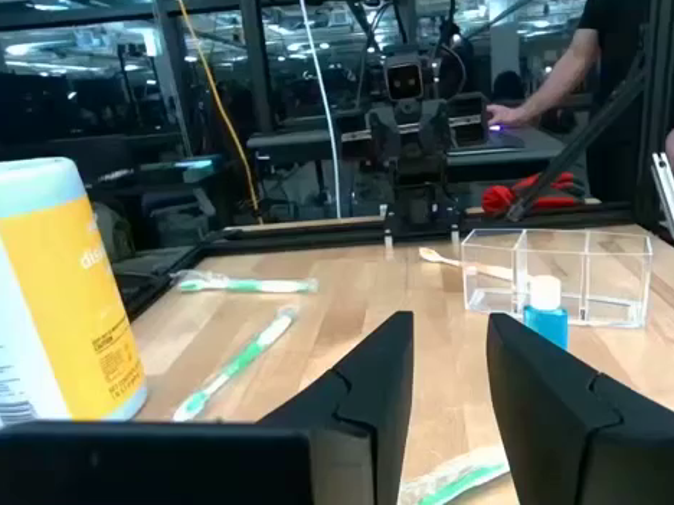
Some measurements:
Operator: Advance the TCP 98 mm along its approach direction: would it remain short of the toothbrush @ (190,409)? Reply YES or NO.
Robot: YES
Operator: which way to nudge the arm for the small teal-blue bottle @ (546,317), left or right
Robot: right
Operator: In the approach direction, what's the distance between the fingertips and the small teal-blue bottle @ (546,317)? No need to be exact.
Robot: 23 cm
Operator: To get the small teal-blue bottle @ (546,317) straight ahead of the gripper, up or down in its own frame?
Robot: down
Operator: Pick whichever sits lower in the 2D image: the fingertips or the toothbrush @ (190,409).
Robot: the toothbrush @ (190,409)
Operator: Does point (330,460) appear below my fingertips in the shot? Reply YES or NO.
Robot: YES
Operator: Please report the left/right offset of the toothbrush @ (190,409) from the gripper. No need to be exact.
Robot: 19 cm left
